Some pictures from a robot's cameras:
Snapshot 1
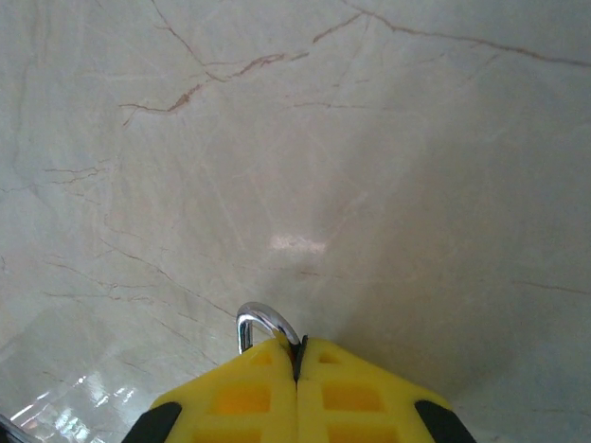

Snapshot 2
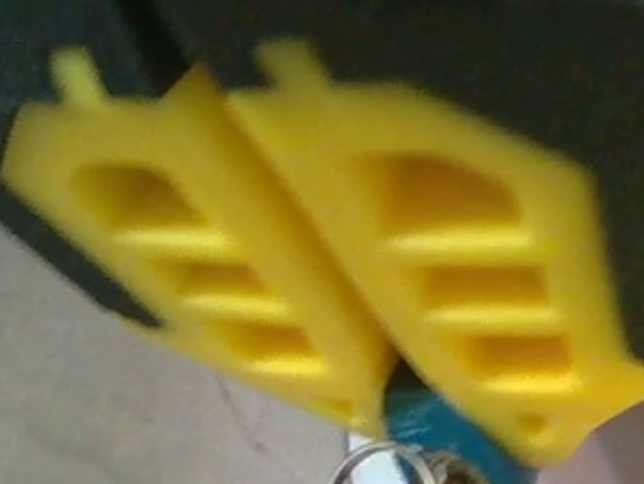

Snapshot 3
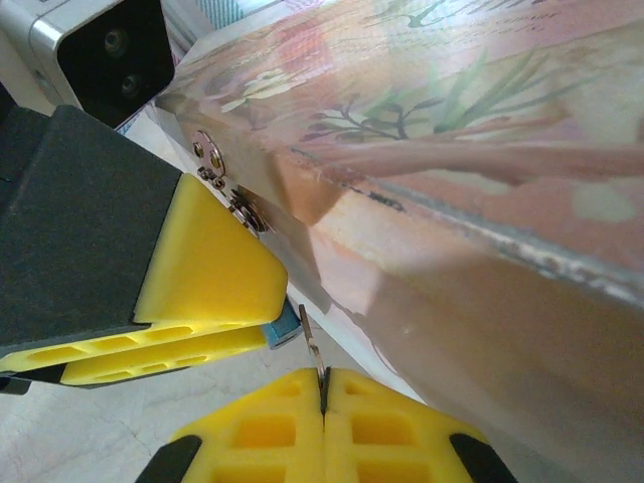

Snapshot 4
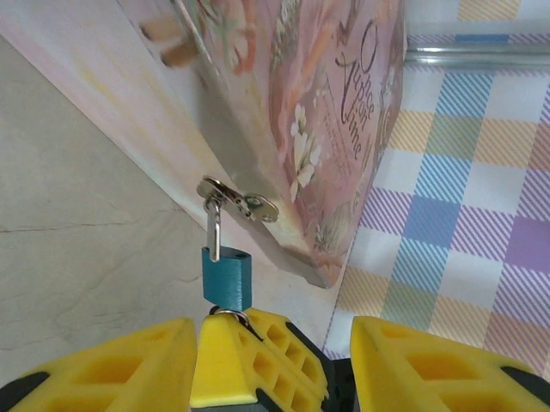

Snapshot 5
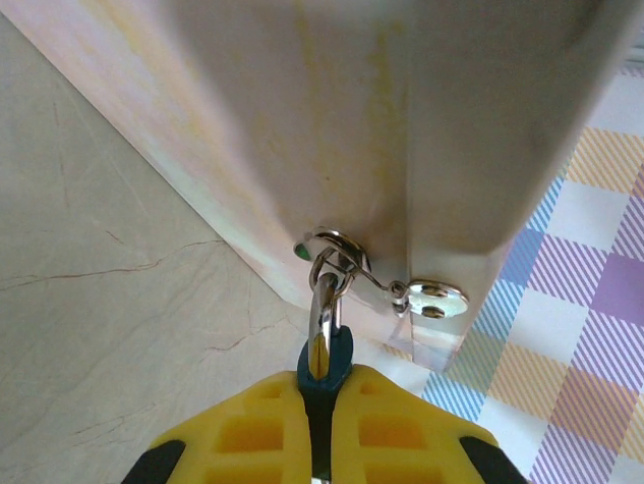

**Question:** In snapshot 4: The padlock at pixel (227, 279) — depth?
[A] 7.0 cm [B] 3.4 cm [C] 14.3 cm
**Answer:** C

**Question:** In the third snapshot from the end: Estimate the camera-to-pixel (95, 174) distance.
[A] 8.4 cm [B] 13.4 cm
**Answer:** A

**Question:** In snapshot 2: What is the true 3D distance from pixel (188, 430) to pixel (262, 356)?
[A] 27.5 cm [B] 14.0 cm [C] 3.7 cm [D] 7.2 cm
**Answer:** D

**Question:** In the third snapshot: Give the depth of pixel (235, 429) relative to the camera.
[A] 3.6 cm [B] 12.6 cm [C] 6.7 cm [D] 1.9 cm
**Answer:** C

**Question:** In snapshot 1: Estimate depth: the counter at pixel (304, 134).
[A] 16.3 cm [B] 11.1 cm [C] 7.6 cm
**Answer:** C

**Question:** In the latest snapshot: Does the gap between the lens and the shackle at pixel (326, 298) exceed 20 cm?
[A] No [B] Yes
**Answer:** A

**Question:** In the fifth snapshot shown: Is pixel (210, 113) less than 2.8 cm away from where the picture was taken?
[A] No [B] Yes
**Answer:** A

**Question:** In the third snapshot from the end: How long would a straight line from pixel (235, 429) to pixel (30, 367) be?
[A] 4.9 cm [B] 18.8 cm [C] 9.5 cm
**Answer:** A

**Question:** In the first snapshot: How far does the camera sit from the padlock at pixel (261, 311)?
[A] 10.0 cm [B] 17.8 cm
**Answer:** A

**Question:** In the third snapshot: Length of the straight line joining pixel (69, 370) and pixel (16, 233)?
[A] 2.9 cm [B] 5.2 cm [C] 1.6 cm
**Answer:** B

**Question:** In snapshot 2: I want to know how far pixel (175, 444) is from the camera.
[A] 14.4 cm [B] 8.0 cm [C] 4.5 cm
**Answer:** A

